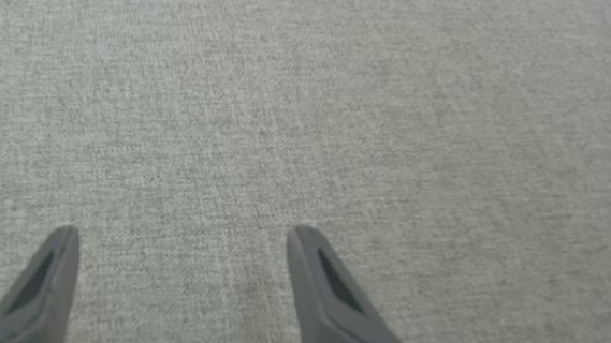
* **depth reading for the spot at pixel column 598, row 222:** 160 millimeters
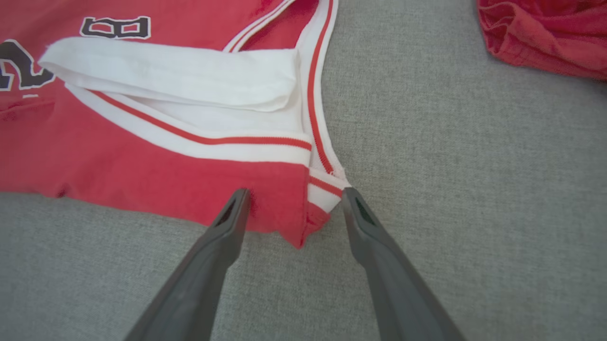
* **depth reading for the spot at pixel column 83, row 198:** 124 millimeters
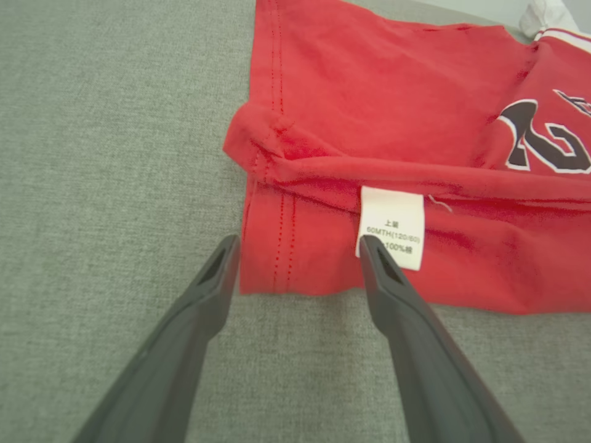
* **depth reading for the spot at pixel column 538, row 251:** 125 millimeters
